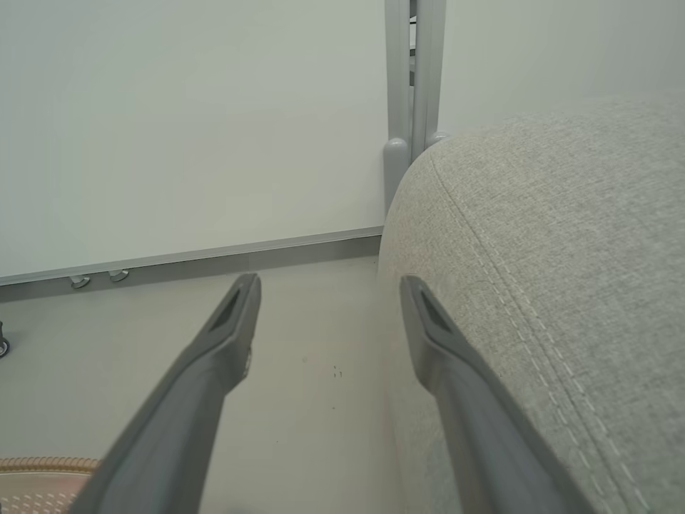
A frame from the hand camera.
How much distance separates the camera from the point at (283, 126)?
523 mm.

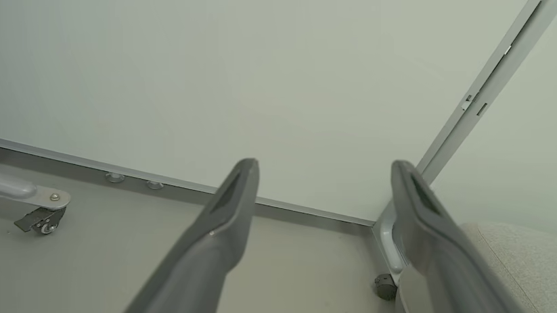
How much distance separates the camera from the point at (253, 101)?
680 mm.

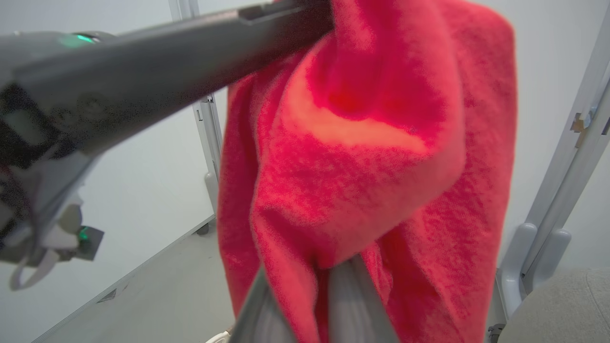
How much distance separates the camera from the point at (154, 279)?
723 mm.

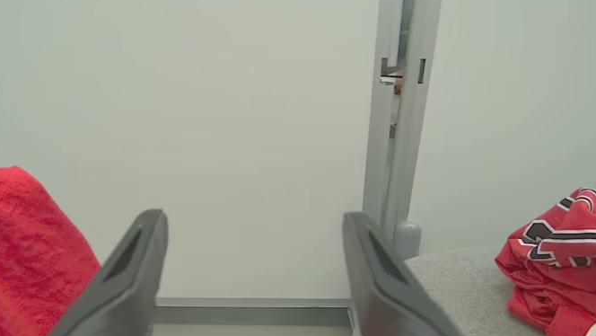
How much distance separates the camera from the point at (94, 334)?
70 mm.

